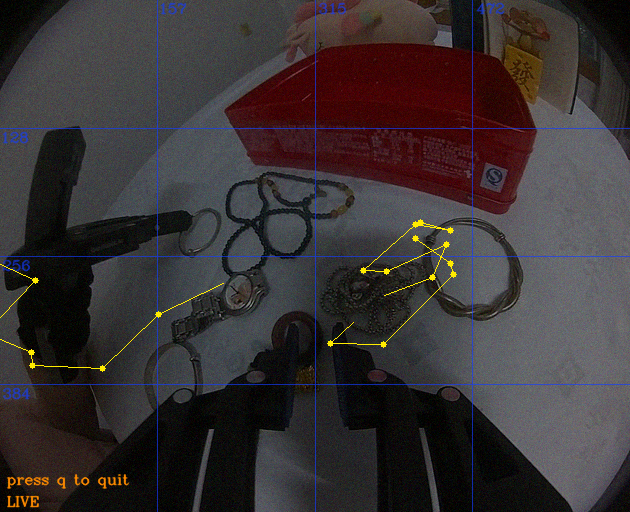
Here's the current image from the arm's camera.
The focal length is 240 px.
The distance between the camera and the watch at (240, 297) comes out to 149 mm.
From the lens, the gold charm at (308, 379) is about 118 mm away.
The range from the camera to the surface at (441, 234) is 136 mm.
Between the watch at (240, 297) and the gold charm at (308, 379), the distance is 67 mm.
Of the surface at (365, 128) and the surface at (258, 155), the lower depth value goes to the surface at (365, 128).
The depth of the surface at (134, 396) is 143 mm.
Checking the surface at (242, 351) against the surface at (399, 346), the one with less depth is the surface at (399, 346).
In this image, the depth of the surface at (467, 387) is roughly 92 mm.
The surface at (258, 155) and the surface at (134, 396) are 251 mm apart.
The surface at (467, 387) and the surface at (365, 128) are 161 mm apart.
